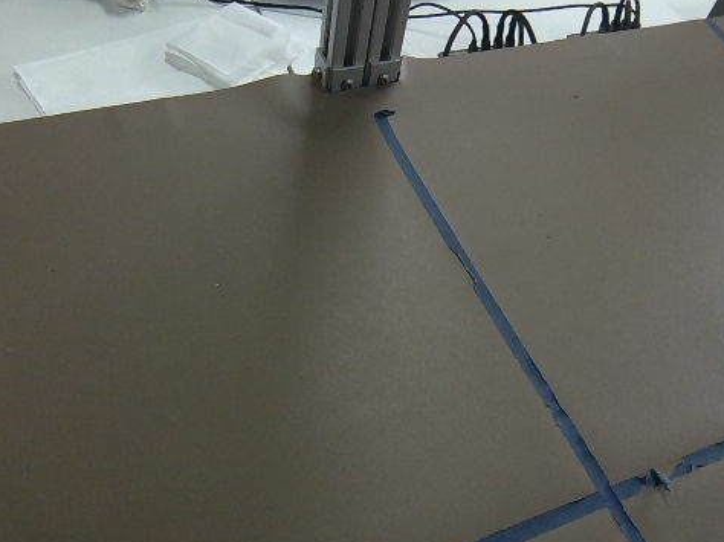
For the spot at (121, 532) and the spot at (96, 258), whose distance to the camera is larger?
=> The spot at (96, 258).
what is distance of the spot at (683, 37) to the camera
=> 728 mm.
Next, the distance between the spot at (121, 532) and the spot at (669, 48).
=> 658 mm.
Distance from the spot at (234, 121) to the spot at (683, 37)?
=> 469 mm.
